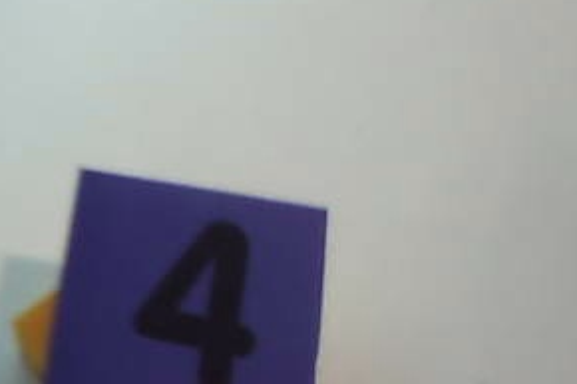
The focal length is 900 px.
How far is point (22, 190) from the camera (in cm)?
27.6
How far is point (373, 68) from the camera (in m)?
0.31
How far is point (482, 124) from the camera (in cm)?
30.8
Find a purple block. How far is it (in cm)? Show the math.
Pixel: (188, 327)
Opposite edges: (58, 309), (317, 350)
Size in pixels = √((317 − 58)² + (350 − 309)²) = 262 px
Physical size ≈ 4.9 cm
Distance from the camera = focal length × physical size / size in pixels = 900 × 4.9 / 262 = 16.8 cm
